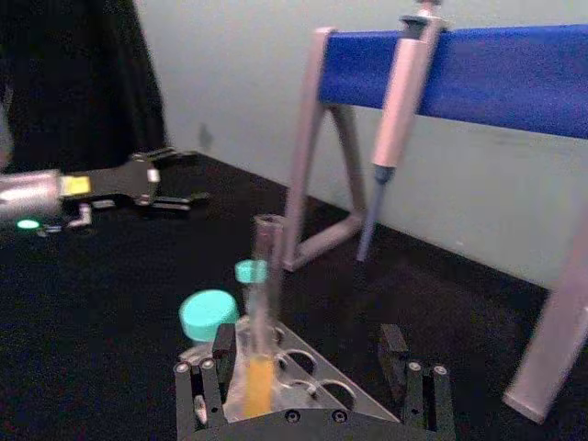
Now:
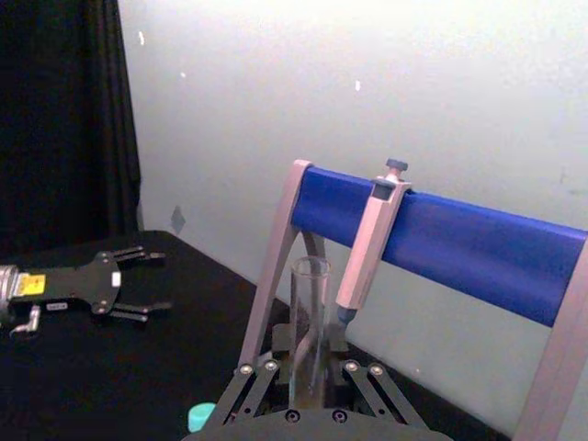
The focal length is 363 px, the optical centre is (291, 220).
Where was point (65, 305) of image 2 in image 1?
[111, 202]
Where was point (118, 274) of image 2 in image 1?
[154, 171]
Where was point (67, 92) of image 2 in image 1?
[70, 13]
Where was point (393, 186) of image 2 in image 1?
[427, 22]
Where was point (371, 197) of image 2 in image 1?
[403, 40]
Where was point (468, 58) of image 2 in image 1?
out of view
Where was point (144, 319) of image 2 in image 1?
[186, 208]
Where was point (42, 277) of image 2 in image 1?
[85, 178]
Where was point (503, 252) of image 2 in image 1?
[558, 71]
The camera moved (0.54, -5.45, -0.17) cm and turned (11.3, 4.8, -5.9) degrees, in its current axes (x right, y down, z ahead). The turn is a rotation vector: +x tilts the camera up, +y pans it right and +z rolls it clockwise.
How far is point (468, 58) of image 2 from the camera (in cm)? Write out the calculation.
Same point in image 1: out of view, so can't triangulate
Depth by eye ≈ 36.0 cm
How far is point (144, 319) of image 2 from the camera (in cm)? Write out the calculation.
Same point in image 1: (186, 208)
Lens distortion: small
Without the rotation = (186, 208) rotated by (-11.3, -4.8, 5.9) degrees = (149, 268)
Disparity in y = 268 - 319 = -51 px
Pixels from centre = 268 - 220 = 48 px
Depth = (focal length × move down - pixels from centre × move ahead) / disparity = (363 × (-5.45) - 48 × (-0.17)) / (-51) = (-1978.35 - (-8.16)) / (-51) = -1970.19 / (-51) = 38.6 cm
